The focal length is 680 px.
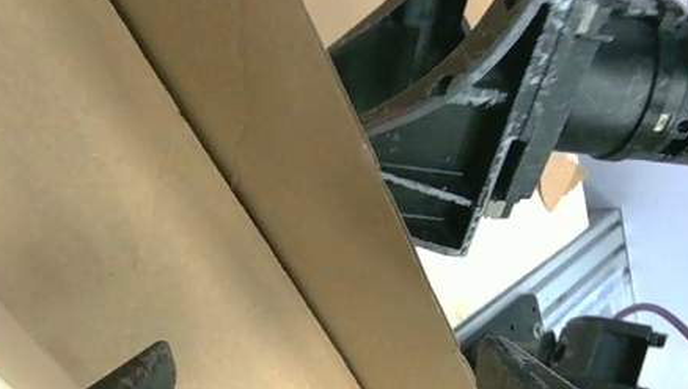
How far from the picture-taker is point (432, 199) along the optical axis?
24.4 cm

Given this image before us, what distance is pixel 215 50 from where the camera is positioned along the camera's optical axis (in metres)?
0.145

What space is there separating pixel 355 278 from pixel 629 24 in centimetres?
14.6

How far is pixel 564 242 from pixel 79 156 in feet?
2.064

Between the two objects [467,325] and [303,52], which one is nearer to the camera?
[303,52]

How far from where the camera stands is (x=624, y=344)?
1.562ft

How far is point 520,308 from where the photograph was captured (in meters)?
0.633

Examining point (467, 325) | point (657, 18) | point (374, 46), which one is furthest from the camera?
point (467, 325)

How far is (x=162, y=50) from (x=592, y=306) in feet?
2.228

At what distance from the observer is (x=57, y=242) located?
0.501 ft

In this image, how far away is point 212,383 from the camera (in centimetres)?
18.0

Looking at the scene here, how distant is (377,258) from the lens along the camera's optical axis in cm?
15.9

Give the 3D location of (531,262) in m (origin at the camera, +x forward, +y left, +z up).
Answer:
(0.661, -0.182, -0.067)

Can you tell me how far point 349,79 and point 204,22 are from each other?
156 mm

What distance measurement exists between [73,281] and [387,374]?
91mm

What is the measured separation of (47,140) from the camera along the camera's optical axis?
0.150 m

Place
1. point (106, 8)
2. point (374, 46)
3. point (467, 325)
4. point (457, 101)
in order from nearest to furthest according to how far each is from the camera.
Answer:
point (106, 8) → point (457, 101) → point (374, 46) → point (467, 325)

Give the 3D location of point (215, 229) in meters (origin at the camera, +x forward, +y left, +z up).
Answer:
(0.177, 0.033, -0.009)

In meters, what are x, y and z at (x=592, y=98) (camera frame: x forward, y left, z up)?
(0.242, -0.087, 0.033)

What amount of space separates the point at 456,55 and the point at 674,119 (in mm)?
90

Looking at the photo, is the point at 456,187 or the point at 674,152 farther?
the point at 674,152

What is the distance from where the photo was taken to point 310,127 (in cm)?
14.4

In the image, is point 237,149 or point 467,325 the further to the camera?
point 467,325
